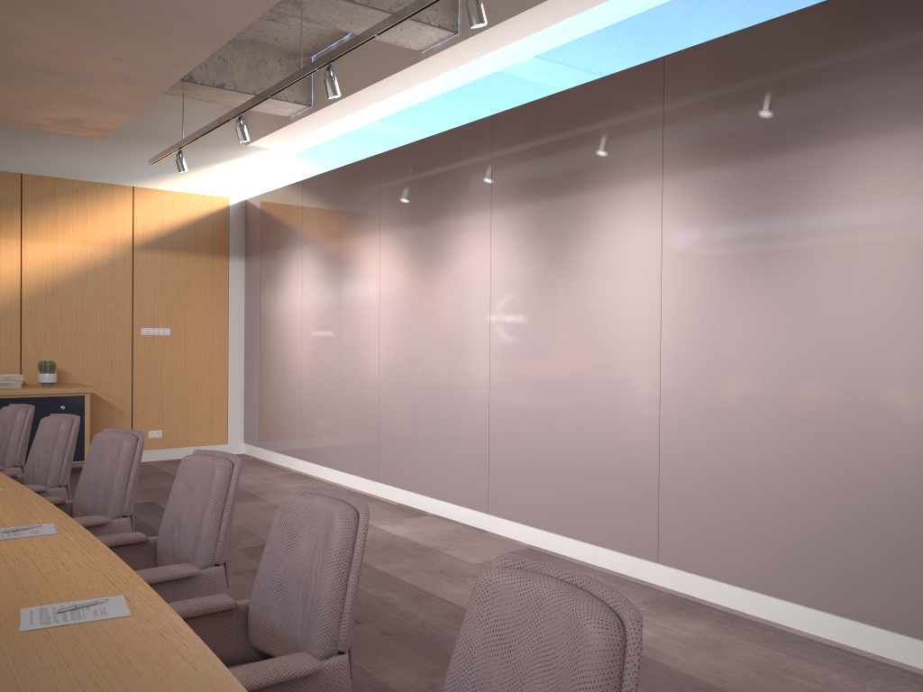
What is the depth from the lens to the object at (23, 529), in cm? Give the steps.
Edges: (0, 530), (40, 526)
Actual size parallel to the image plane ~ 13.9 cm
Apparent size = sqrt((40 - 0)**2 + (530 - 526)**2) = 40 px
Focal length ~ 800 px
Distance from the camera = focal length * actual size / apparent size = 800 * 13.9 / 40 = 278.0 cm
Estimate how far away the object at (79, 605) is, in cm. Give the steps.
Edges: (55, 612), (108, 599)
Actual size parallel to the image plane ~ 13.2 cm
Apparent size = sqrt((108 - 55)**2 + (612 - 599)**2) = 55 px
Distance from the camera = focal length * actual size / apparent size = 800 * 13.2 / 55 = 192.0 cm
